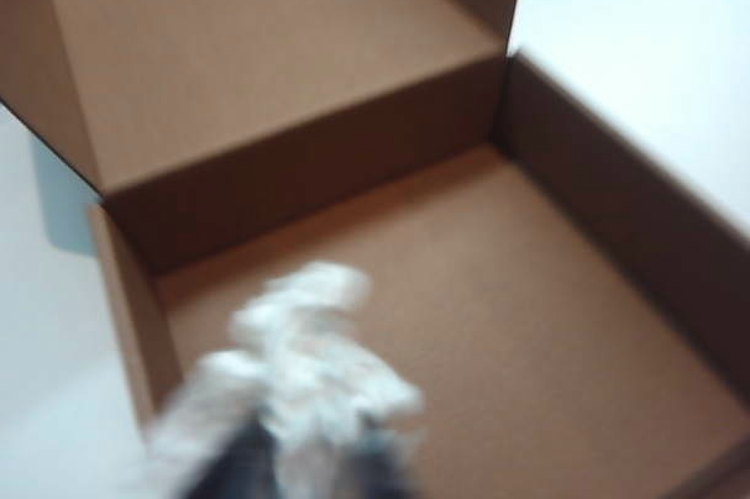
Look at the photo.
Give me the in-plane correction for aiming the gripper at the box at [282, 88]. 3.0cm left and 0.2cm up, roughly.
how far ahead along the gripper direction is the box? I'd say 18.4cm.
